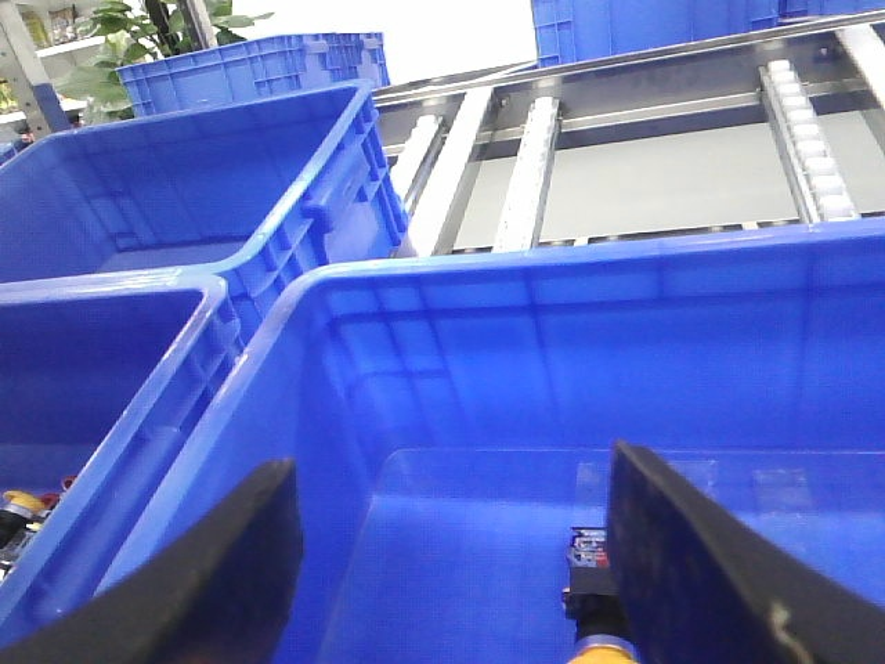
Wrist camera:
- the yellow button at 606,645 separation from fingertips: 0.27 m
